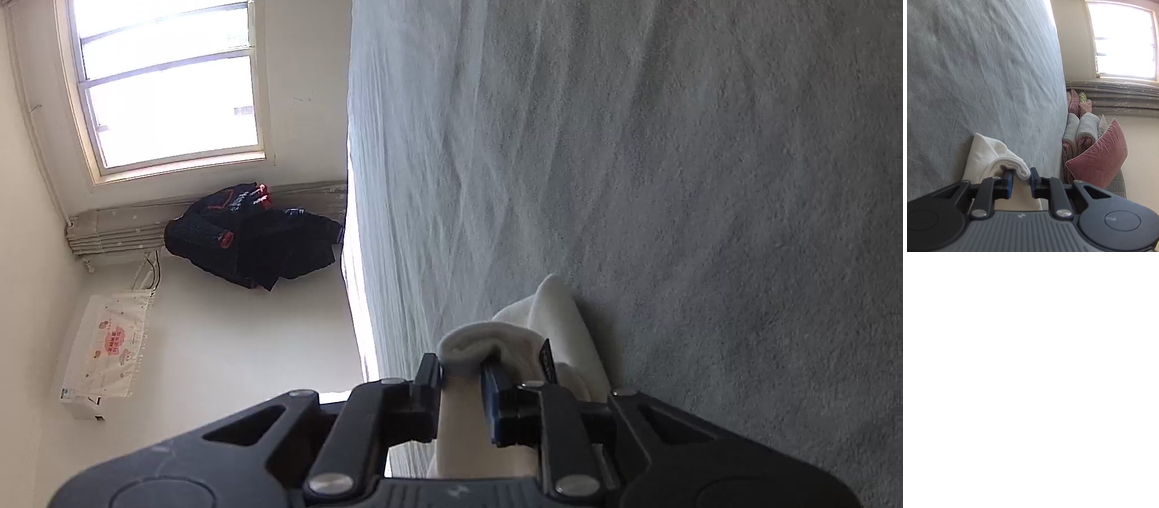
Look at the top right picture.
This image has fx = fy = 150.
**how far the surface at (x=1097, y=26) from the pink velvet cushion near (x=1100, y=158)
Give it in centimeters. Format: JSON**
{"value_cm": 215.4}

**How far back from the lens is the surface at (x=939, y=196)? Give it in centimeters. Format: JSON**
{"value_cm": 6.5}

**What's the depth of the surface at (x=989, y=64) in this frame? Give it in centimeters. Format: JSON**
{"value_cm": 17.6}

**Is the gap between the camera and the pink velvet cushion near (x=1100, y=158) smaller than 60 cm? Format: JSON**
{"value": false}

**Which one is less deep in the scene, the surface at (x=1050, y=107) or the surface at (x=1033, y=70)? Format: JSON**
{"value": "surface at (x=1033, y=70)"}

